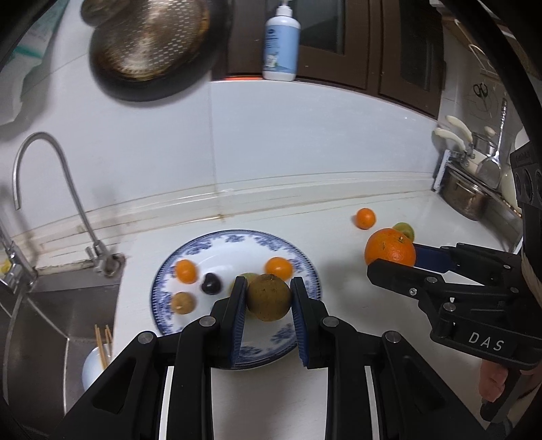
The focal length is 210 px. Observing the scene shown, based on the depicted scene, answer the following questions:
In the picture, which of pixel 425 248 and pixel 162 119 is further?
pixel 162 119

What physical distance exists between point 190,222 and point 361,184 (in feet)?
1.28

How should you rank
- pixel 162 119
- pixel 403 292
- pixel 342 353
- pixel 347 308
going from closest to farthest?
pixel 342 353 → pixel 403 292 → pixel 347 308 → pixel 162 119

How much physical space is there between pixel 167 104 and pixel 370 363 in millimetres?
367

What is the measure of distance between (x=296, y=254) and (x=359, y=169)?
28.7 cm

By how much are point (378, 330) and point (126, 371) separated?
26.0 cm

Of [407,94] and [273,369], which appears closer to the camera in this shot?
[273,369]

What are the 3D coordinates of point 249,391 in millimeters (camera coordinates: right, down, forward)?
(-19, 160, 160)

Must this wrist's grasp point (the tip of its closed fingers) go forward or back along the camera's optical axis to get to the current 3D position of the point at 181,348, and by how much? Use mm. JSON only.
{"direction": "back", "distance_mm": 68}

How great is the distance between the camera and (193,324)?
7.7 centimetres

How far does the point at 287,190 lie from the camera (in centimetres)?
40.5

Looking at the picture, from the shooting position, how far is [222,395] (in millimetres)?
154

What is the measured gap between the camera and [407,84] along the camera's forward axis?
0.39 m

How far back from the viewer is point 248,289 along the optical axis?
0.11 metres

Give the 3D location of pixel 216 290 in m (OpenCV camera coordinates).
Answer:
(-0.064, 0.075, 0.244)

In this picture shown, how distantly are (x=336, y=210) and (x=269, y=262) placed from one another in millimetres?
228

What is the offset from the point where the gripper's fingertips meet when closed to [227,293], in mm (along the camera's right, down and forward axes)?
(-52, 46, 123)

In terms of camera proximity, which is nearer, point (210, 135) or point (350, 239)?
point (210, 135)

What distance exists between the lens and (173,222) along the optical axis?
366 mm

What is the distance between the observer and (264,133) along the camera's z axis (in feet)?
1.10

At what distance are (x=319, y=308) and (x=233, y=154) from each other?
12.32 inches

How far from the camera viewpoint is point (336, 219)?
400 mm

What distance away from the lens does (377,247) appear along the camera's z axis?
5.38 inches

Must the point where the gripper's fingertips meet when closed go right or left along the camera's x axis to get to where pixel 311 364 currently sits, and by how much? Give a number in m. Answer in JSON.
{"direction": "right", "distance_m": 0.017}

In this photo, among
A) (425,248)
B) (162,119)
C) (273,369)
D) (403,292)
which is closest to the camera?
(403,292)

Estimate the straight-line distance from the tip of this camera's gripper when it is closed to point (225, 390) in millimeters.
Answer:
135

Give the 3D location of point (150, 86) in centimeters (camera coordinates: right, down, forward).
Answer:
(-16.5, -20.1, 20.5)
